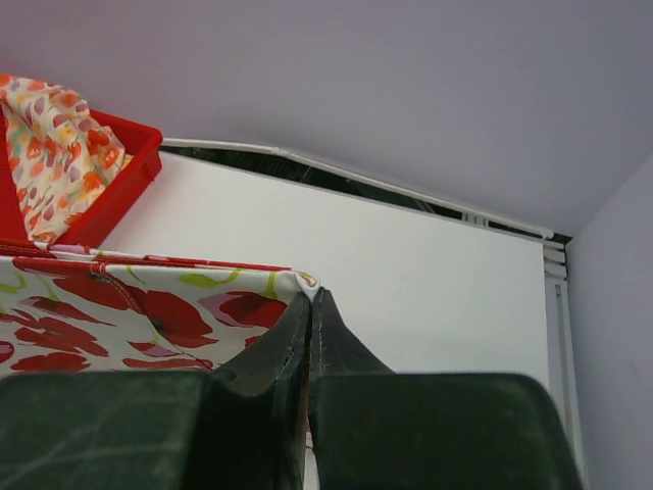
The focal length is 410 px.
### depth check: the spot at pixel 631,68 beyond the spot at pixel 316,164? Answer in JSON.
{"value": false}

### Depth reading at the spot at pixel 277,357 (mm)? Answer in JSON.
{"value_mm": 85}

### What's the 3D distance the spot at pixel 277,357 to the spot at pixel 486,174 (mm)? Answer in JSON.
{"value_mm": 639}

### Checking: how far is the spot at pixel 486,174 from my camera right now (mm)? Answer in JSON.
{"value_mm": 649}

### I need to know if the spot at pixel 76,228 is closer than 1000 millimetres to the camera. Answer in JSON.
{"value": true}

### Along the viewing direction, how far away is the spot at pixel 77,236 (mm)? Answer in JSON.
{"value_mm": 575}

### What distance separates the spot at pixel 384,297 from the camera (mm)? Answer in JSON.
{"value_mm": 603}

